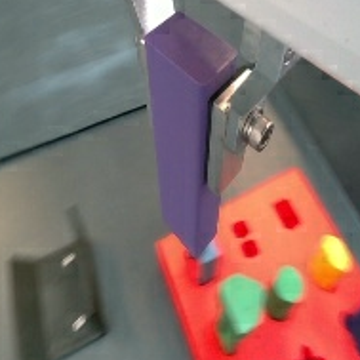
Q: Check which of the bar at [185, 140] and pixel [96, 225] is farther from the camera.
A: pixel [96, 225]
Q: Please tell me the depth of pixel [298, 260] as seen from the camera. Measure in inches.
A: approximately 15.3 in
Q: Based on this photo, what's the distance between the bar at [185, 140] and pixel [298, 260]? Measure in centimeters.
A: approximately 30.8 cm
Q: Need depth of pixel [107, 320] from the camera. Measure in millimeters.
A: approximately 409 mm
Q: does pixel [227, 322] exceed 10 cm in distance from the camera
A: yep
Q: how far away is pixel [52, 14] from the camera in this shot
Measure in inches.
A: approximately 27.0 in
